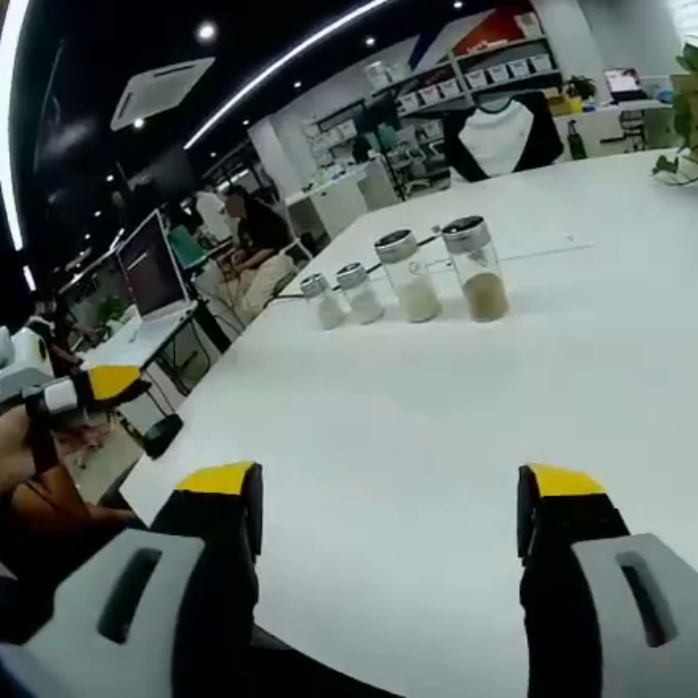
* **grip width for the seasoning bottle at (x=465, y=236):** 5.2 cm.
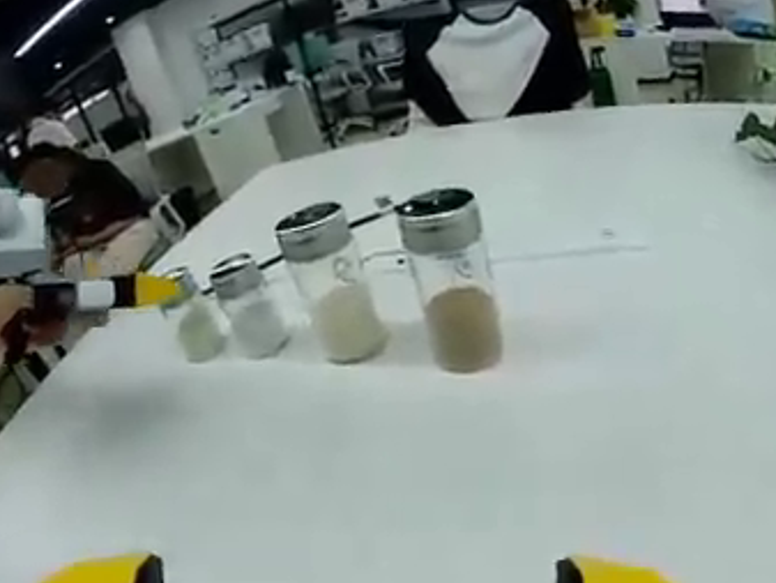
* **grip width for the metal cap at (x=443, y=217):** 5.1 cm.
